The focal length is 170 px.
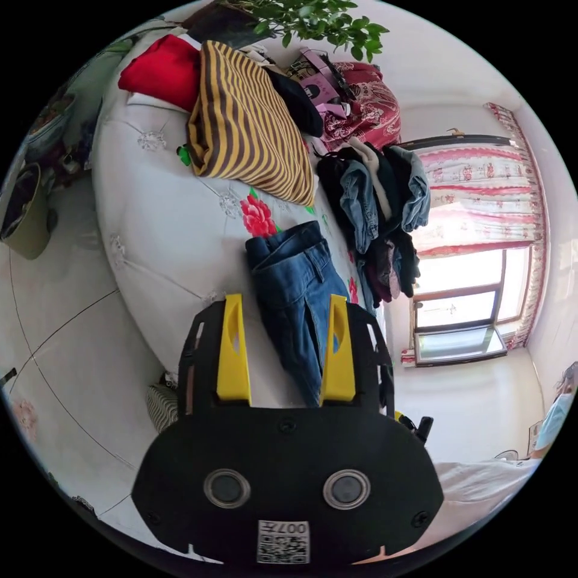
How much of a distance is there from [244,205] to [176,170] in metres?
0.12

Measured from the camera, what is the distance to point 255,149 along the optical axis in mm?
175

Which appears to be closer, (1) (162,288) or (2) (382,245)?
(1) (162,288)

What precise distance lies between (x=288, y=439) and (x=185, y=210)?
227mm

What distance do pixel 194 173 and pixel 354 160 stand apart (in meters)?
0.68

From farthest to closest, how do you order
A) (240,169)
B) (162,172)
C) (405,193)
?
1. (405,193)
2. (240,169)
3. (162,172)

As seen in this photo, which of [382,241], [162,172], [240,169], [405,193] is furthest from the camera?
[382,241]

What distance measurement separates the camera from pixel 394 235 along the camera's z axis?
775 mm

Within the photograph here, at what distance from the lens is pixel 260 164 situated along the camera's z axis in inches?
7.75

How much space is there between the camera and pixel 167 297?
0.15m

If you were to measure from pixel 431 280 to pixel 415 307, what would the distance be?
1.800ft

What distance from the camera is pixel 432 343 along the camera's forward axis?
2.40 metres

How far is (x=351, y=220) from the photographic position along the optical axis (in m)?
0.66

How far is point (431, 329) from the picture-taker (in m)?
2.42

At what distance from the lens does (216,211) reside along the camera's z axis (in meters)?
0.20

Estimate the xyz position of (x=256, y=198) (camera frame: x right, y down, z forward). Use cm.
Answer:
(-6.7, -17.4, 28.2)

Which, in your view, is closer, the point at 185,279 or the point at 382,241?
the point at 185,279

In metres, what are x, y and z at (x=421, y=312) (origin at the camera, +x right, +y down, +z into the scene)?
(2.302, 0.349, 2.494)

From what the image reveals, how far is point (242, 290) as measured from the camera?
22.5cm

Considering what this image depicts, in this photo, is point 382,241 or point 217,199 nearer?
point 217,199

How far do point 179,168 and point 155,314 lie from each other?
0.18 metres

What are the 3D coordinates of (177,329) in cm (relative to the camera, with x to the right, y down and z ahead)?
(-12.6, 3.9, 15.9)

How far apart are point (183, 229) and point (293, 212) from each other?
0.29 meters
